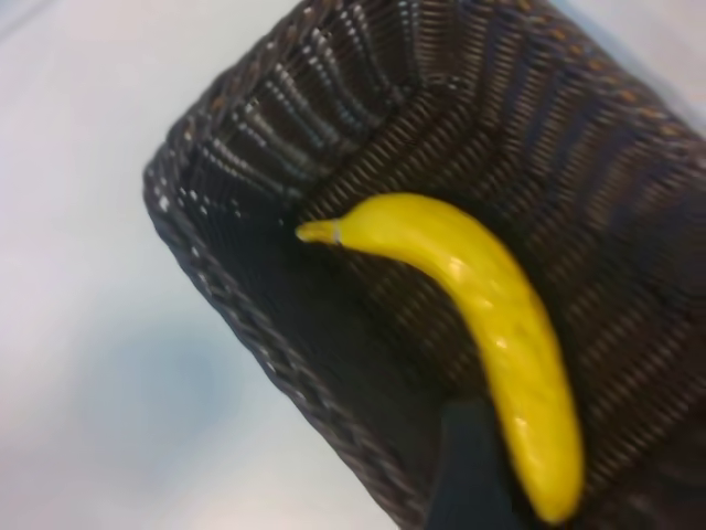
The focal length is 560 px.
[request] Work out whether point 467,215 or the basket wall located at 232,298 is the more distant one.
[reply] point 467,215
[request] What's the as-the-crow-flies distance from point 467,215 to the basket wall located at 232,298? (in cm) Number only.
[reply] 12.7
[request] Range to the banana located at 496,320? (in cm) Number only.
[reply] 27.5
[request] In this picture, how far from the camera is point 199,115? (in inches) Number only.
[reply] 9.9
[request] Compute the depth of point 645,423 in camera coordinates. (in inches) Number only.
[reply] 11.5
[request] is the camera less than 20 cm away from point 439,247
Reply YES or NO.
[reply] NO
